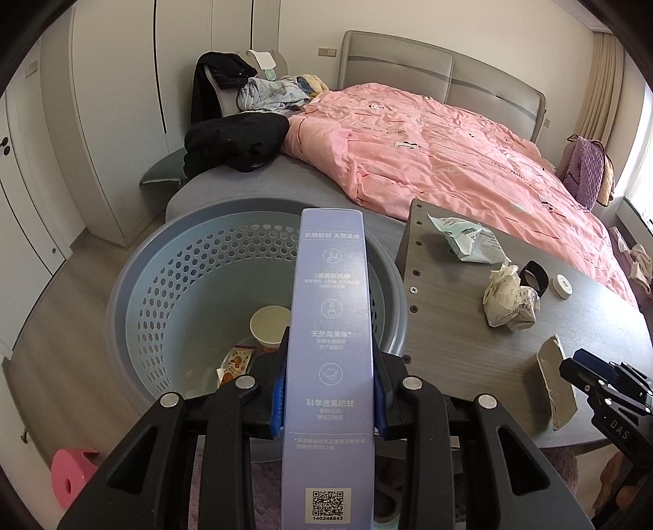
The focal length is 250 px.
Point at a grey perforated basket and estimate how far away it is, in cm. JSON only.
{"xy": [172, 269], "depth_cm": 24.9}
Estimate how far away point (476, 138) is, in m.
1.11
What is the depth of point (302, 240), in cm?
11.7
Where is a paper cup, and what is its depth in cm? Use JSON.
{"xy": [269, 326], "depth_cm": 36.8}
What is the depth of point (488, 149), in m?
0.94
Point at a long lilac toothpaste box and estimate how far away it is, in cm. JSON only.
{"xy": [329, 326], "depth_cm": 9.4}
